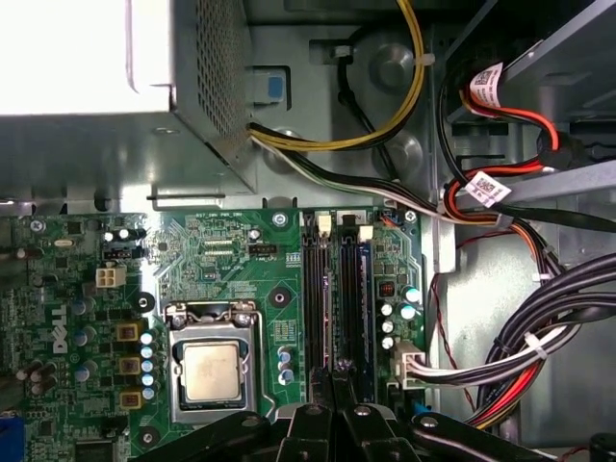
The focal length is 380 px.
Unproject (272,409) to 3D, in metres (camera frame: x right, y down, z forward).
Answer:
(-0.019, 0.096, 0.208)

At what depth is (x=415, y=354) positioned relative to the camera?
19.1cm

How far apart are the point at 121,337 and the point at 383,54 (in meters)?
0.22

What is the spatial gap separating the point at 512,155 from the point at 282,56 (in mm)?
146

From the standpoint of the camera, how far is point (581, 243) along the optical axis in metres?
0.17

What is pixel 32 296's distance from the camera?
0.677ft

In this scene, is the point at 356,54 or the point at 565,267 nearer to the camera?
the point at 565,267

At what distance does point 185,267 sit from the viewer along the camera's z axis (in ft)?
0.69

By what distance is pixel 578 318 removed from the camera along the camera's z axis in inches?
6.12

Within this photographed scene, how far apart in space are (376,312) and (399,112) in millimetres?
102

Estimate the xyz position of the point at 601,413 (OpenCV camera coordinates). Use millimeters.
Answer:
(184, 112, 237)

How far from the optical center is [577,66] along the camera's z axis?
142 mm

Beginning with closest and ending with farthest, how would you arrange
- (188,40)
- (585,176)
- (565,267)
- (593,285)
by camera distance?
(188,40) → (585,176) → (593,285) → (565,267)

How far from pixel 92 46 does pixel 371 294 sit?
0.15 m

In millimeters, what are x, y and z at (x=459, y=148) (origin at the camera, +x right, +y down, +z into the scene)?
(88, -50, 219)

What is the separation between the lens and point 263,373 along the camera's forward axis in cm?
20.8

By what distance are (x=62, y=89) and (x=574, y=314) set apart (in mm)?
189

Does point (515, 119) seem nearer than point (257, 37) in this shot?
Yes

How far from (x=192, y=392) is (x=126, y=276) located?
2.84 inches

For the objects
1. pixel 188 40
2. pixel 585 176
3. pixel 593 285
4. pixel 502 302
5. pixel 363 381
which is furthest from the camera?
pixel 502 302

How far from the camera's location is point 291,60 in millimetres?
221

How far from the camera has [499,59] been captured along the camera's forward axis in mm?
154
